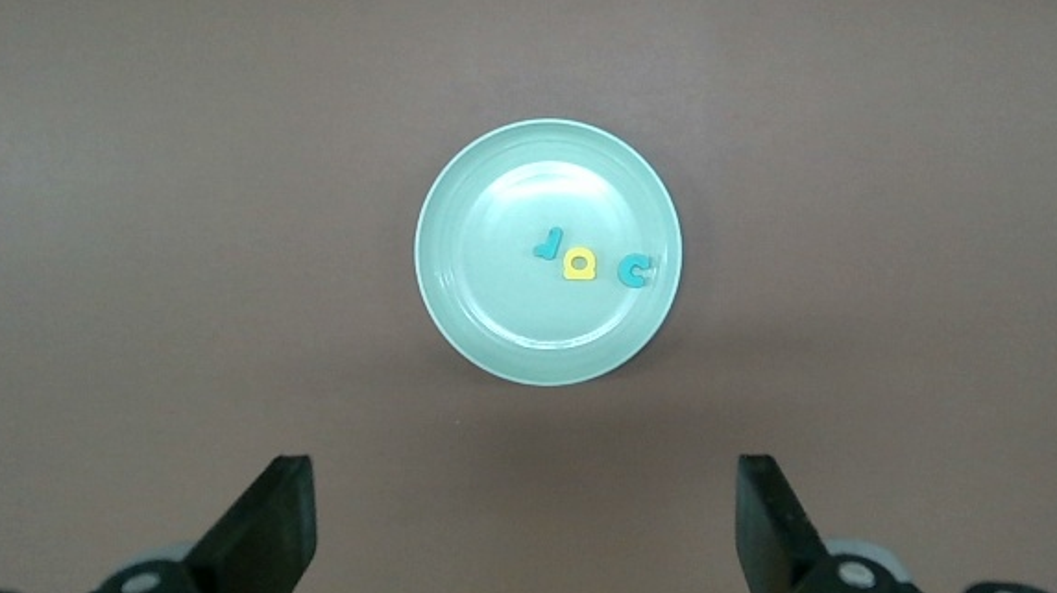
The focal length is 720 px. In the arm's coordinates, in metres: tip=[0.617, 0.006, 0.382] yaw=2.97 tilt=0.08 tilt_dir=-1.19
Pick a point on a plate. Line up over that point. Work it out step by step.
Plate: pixel (549, 237)
Going straight down, the gripper lands at: (583, 273)
Gap right in the image ≈ -0.025 m
Gap up in the image ≈ 0.027 m
Image right, in the arm's axes = (cos(yaw), sin(yaw)) = (cos(2.97), sin(2.97)) = (-0.985, 0.171)
Image up, in the arm's axes = (-sin(yaw), cos(yaw)) = (-0.171, -0.985)
Move = gap right × image right + gap up × image up = -0.025 × (-0.985, 0.171) + 0.027 × (-0.171, -0.985) = (0.020, -0.031) m
Target = tip + move = (0.617, 0.006) + (0.020, -0.031) = (0.637, -0.025) m
Length of the move = √(0.020² + (-0.031)²) = 0.037 m
Lined up before the move (within 0.02 m)? 0.037 ≥ 0.02, so no
